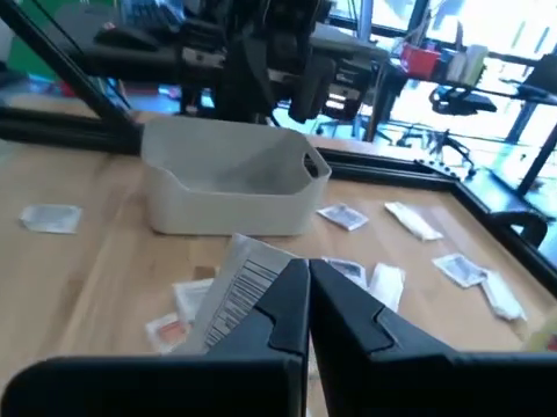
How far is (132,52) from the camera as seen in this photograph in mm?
753

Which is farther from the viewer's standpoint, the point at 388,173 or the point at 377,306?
the point at 388,173

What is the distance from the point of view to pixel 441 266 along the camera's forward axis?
1.452 feet

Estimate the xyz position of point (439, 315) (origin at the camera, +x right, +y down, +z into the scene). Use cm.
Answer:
(15.9, 10.6, 37.0)

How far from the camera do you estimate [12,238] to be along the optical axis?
0.344 metres

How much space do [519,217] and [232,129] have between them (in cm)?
41.7

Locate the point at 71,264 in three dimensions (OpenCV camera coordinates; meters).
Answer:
(-0.184, 0.050, 0.331)

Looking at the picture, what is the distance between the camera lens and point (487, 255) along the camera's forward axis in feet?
1.600

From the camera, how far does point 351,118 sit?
0.387 meters

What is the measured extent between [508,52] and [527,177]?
4.163 ft

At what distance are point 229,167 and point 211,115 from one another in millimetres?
82

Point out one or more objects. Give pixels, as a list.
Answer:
- barcoded packet (247,284)

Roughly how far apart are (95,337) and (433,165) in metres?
0.603

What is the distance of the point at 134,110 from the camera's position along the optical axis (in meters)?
0.658

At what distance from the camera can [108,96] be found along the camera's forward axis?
19.55 inches

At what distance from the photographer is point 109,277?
327mm

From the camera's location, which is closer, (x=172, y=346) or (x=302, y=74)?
(x=172, y=346)

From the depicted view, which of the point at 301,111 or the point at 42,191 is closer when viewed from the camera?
the point at 301,111
